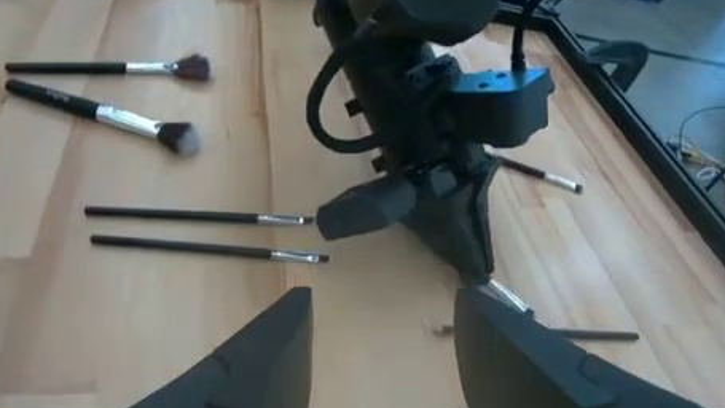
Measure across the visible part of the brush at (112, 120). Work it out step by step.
True size ≈ 13.4 cm
Edge pixels: (12, 95), (199, 142)
Size in the image = √((199 - 12)² + (142 - 95)²) = 193 px
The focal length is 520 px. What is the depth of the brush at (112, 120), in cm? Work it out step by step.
Depth = focal length × true size / size in the image = 520 × 13.4 / 193 = 36.1 cm
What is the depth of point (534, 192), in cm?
44.1
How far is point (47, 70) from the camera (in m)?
0.39
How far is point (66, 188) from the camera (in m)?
0.32
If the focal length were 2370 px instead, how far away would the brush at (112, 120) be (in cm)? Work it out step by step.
Depth = focal length × true size / size in the image = 2370 × 13.4 / 193 = 164.5 cm
